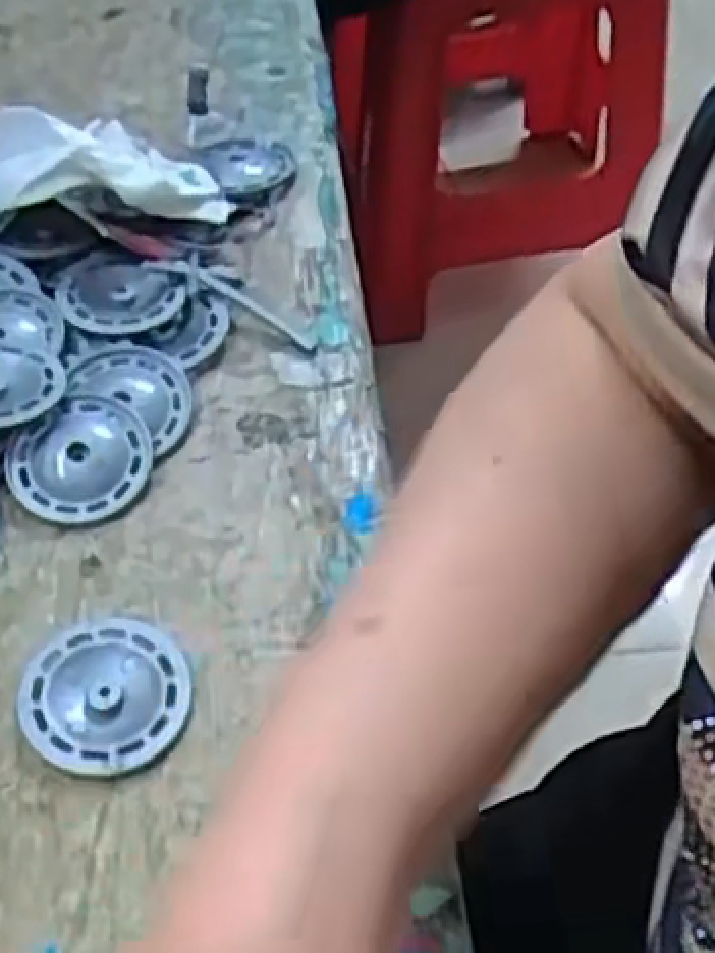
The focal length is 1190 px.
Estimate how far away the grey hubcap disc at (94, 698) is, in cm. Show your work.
Endpoints: (16, 698), (193, 698)
Actual size ≈ 6.0 cm
Size in the image = 193 - 16 = 177 px
Distance from the camera = focal length × actual size / size in the image = 1190 × 6.0 / 177 = 40.3 cm
